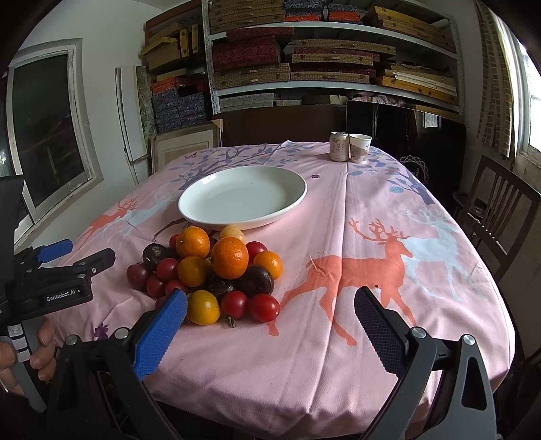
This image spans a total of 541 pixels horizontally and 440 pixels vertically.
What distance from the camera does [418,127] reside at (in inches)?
39.57

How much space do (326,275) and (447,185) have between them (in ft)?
5.012

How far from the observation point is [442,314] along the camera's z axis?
0.539 ft

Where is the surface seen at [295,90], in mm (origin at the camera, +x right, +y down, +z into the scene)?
(169, -1029, 1278)

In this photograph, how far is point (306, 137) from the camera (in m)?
1.297

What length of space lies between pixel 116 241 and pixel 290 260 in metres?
0.358

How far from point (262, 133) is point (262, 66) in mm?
497

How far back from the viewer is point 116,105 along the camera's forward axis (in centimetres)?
101.9

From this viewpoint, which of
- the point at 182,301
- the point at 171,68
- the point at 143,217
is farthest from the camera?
the point at 171,68

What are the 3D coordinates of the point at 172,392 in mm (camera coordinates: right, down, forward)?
(-90, 147, 130)

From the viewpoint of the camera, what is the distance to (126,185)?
4.332 ft

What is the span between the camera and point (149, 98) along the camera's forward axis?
1303 millimetres

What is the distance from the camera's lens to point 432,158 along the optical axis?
1.064 metres

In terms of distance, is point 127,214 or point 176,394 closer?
point 176,394

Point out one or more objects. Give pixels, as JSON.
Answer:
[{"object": "wooden chair", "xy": [497, 210]}]

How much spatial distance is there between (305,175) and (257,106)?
1081 millimetres

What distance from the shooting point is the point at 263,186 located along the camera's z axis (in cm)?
47.1
